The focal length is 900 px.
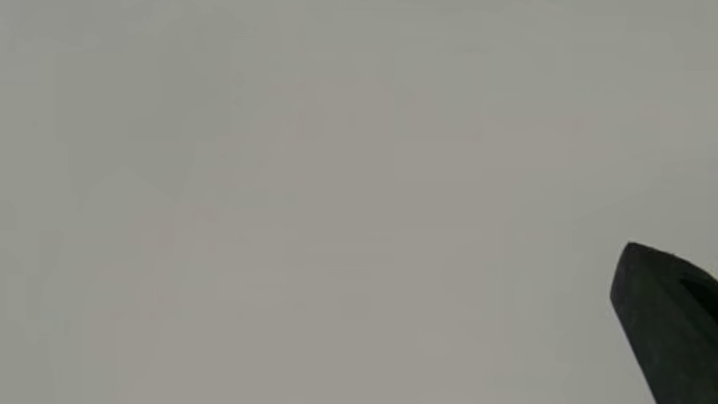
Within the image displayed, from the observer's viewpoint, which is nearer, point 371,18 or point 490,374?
point 490,374

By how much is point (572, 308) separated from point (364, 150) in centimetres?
10.4

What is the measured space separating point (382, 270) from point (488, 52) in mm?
120

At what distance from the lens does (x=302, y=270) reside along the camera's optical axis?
334 millimetres

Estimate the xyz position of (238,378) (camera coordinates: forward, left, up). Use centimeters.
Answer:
(30.7, 4.2, -6.2)

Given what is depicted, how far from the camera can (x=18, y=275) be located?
33.9cm

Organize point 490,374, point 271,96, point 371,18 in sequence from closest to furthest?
point 490,374
point 271,96
point 371,18

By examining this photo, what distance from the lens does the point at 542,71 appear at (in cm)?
39.1

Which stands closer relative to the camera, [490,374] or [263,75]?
[490,374]

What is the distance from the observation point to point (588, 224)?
34.3 cm

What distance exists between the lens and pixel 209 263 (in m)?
0.337

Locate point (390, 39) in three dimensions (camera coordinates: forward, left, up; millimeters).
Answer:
(410, -12, 70)

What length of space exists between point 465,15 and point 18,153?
0.206 metres

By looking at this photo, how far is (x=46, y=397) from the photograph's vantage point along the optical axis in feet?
0.997

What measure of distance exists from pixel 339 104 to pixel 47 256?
137 millimetres

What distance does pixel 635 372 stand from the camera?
304mm

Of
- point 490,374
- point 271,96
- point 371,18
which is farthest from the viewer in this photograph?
point 371,18

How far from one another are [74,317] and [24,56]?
6.19 inches

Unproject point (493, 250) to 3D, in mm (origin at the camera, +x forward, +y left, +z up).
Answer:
(336, -47, -18)

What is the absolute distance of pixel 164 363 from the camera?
12.23 inches

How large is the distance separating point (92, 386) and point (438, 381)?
0.121 metres

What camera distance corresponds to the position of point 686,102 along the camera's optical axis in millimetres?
377
